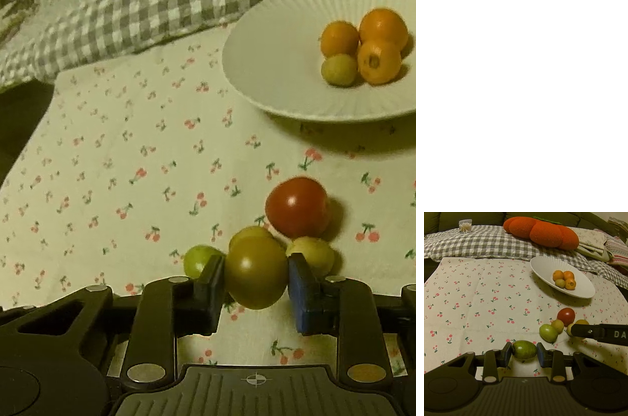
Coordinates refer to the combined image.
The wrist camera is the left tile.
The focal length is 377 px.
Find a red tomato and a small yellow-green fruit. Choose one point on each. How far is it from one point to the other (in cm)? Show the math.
Red tomato: at (297, 204), depth ≈ 20.6 cm
Small yellow-green fruit: at (338, 71), depth ≈ 27.5 cm
Difference across the image ≈ 10.3 cm
Depth difference = 27.5 - 20.6 = 6.9 cm
Total distance = √(difference across the image² + depth difference²) = √(10.3² + 6.9²) = 12.4 cm
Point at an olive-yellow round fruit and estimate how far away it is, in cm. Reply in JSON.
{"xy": [257, 269], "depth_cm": 12.9}
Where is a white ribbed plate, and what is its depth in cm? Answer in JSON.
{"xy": [282, 87], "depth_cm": 28.1}
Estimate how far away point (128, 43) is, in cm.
46.4
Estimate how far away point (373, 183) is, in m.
0.231
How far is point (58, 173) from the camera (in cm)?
36.8
